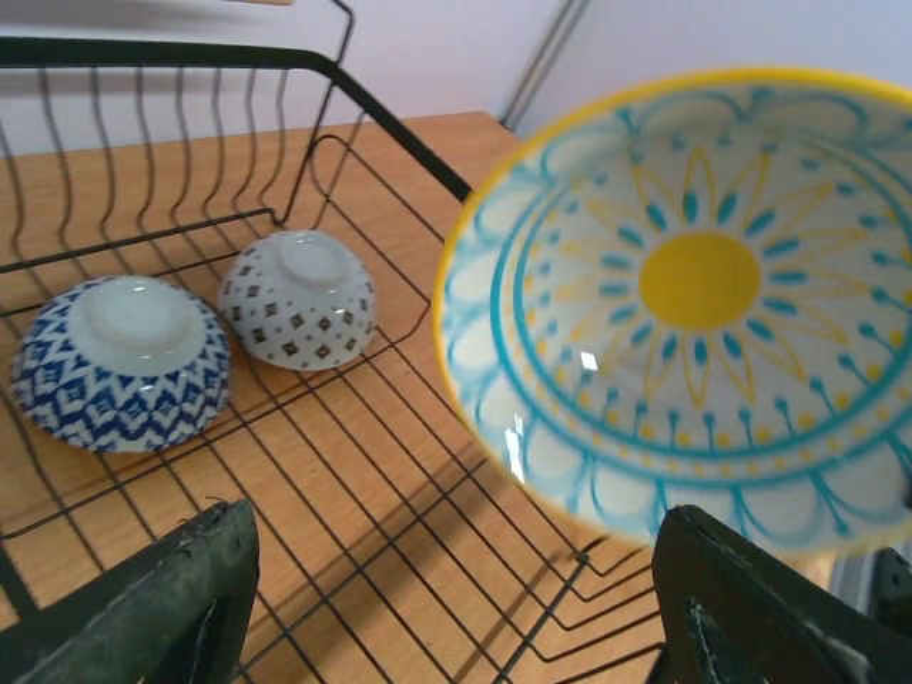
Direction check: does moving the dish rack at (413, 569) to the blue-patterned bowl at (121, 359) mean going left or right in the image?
left
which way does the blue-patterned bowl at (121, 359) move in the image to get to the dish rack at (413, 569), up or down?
down
